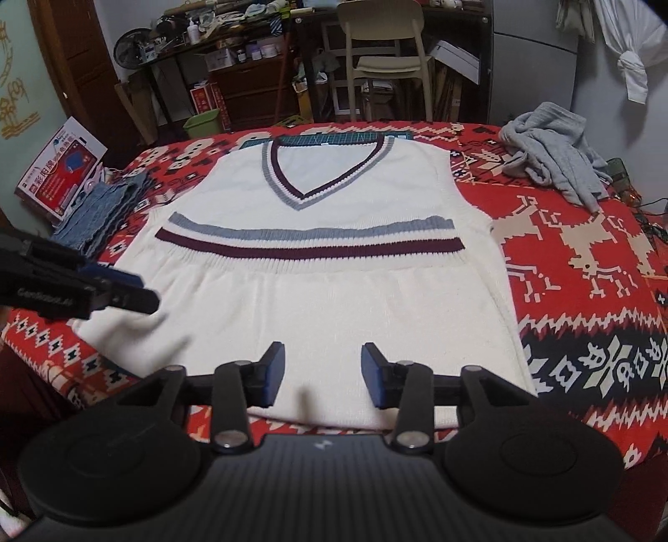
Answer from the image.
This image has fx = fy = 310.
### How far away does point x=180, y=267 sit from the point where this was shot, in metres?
0.308

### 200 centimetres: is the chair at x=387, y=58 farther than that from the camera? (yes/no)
no

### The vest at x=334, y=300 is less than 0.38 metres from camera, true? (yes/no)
yes

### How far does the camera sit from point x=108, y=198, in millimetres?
431

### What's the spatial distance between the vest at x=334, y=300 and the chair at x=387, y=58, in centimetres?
144.8

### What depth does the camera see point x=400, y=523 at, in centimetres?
3.4

